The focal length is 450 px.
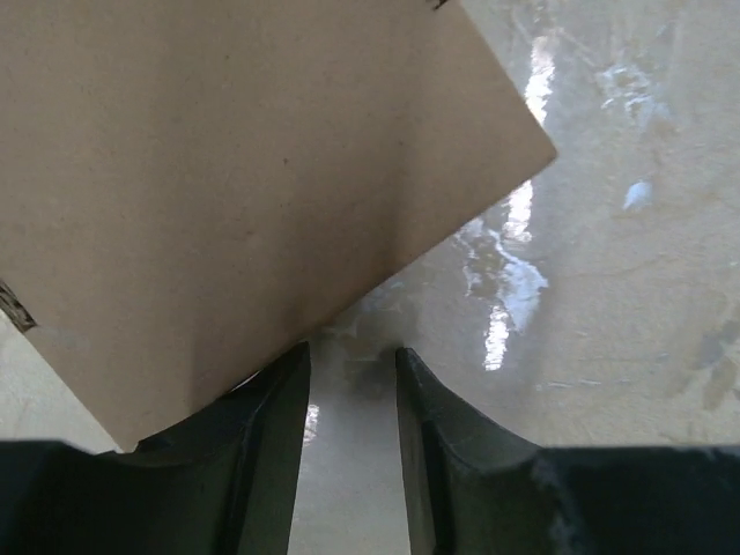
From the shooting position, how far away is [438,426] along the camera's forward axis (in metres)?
0.08

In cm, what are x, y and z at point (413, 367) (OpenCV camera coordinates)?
(1.0, 2.3, 12.0)

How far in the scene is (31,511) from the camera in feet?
0.11

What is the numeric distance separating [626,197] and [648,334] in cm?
4.8

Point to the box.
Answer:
(231, 174)

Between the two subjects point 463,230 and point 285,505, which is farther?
point 463,230

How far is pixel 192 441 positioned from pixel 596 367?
13.4 centimetres

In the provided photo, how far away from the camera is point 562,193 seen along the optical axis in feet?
0.48

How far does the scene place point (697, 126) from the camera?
140mm

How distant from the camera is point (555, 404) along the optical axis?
158mm

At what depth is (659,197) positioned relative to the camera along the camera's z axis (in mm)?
144

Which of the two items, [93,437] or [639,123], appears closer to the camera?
[639,123]

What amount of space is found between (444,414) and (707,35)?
14.1cm

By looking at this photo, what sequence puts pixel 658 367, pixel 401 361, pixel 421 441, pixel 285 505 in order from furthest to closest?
pixel 658 367, pixel 401 361, pixel 285 505, pixel 421 441

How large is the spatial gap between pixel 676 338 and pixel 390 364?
0.10 m

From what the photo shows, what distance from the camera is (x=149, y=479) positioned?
0.144 feet

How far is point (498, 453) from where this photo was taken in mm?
65

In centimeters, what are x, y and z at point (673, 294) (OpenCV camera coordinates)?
(9.9, 0.4, 15.0)
